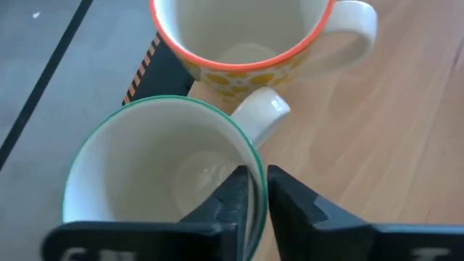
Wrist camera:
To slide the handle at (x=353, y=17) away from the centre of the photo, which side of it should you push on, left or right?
left
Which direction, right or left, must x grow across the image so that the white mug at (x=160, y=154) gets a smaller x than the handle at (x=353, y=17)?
right
